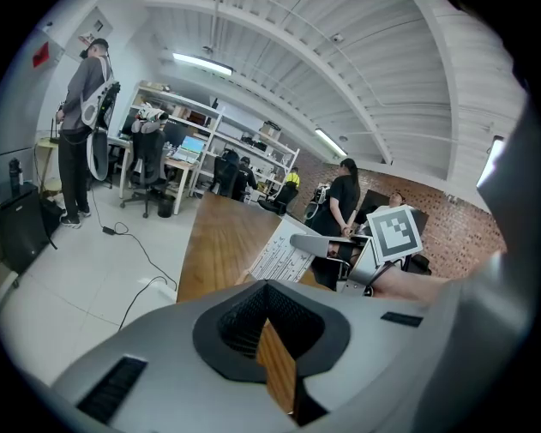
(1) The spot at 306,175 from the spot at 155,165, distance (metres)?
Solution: 4.69
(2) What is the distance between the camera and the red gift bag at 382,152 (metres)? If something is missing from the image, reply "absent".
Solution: absent
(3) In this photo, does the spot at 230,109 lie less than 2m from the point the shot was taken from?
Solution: no
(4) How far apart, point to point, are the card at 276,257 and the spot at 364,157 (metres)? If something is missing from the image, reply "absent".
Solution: 4.31
